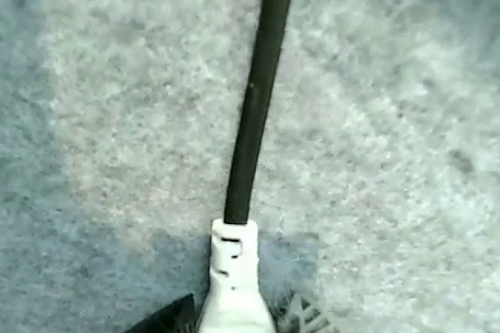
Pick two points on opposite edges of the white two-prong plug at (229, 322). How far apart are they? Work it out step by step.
Physical size ≈ 1.7 cm
Endpoints: (199, 318), (275, 330)
Size in pixels = sqrt((275 - 199)^2 + (330 - 318)^2) = 77 px
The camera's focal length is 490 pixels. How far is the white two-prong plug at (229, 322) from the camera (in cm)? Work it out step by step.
Distance = focal length * physical size / size in pixels = 490 * 1.7 / 77 = 10.8 cm
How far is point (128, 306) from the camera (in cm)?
11.5
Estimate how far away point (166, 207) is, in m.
0.103
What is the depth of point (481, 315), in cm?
11.2
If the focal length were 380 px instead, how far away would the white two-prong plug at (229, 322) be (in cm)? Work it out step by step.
Distance = focal length * physical size / size in pixels = 380 * 1.7 / 77 = 8.4 cm
